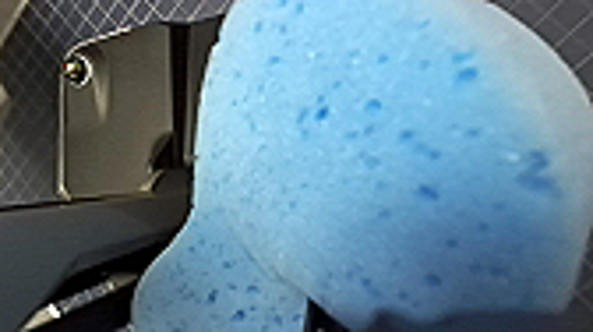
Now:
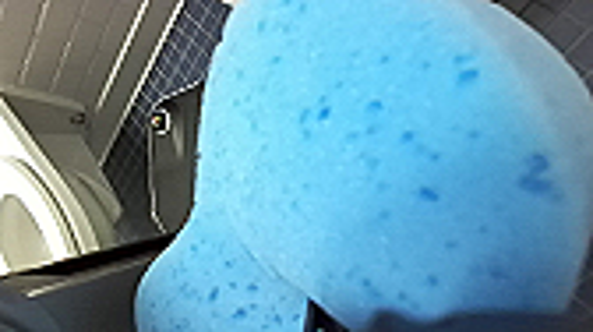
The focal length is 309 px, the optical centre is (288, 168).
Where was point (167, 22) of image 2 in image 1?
out of view
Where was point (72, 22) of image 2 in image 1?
out of view
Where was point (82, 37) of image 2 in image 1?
out of view
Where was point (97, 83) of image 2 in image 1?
out of view
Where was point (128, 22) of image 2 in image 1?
out of view
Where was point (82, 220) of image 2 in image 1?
out of view
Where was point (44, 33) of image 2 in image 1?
out of view
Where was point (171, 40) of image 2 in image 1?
out of view
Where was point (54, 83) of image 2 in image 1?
out of view
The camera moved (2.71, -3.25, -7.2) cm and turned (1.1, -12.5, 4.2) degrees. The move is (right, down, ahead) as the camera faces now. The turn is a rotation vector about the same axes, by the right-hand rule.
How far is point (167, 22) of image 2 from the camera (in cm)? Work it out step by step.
Match in image 1: out of view, so can't triangulate
Depth by eye ≈ 100.3 cm
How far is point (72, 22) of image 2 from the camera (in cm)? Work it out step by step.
Match in image 1: out of view, so can't triangulate
Depth by eye ≈ 89.4 cm
